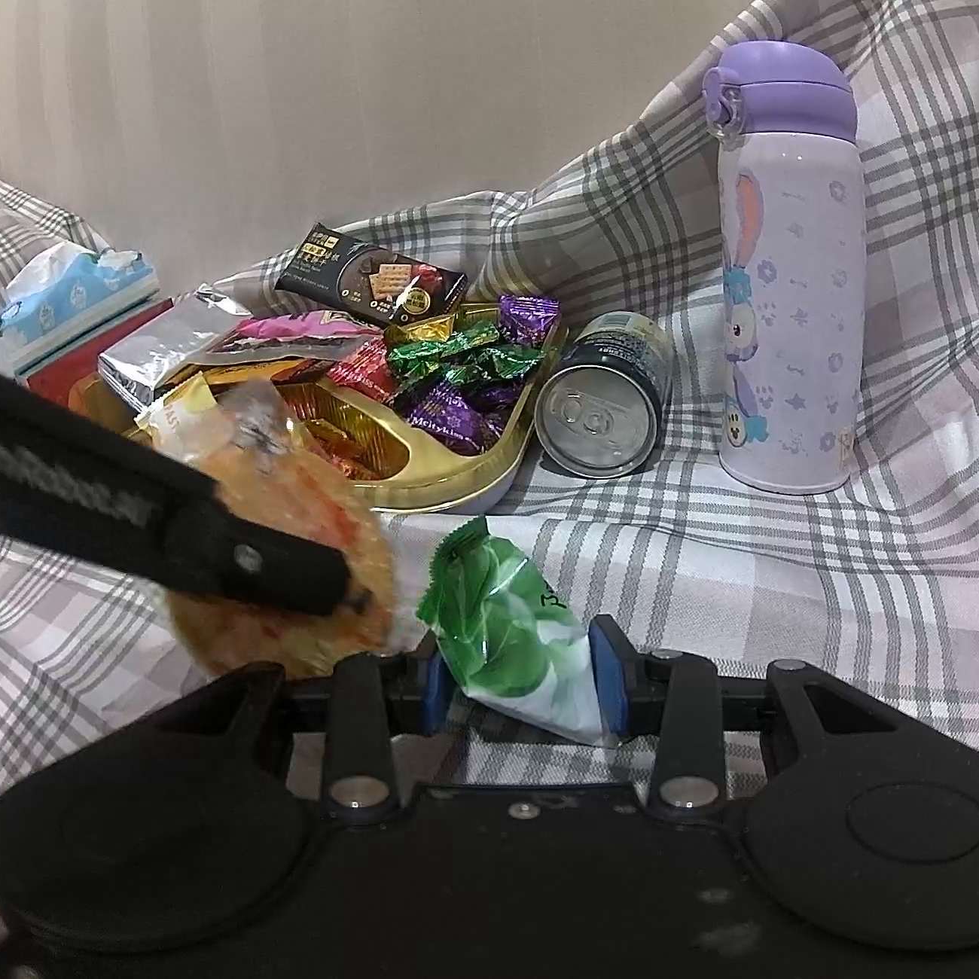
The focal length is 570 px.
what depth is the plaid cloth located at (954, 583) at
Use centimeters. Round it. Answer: 16 cm.
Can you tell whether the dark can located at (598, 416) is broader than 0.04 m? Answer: yes
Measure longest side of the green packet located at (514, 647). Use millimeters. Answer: It measures roughly 60 mm.
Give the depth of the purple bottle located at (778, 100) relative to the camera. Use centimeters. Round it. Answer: Around 16 cm.
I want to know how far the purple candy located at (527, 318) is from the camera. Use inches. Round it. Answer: Approximately 12 in.
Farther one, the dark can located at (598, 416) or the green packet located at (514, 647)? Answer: The dark can, it's more distant.
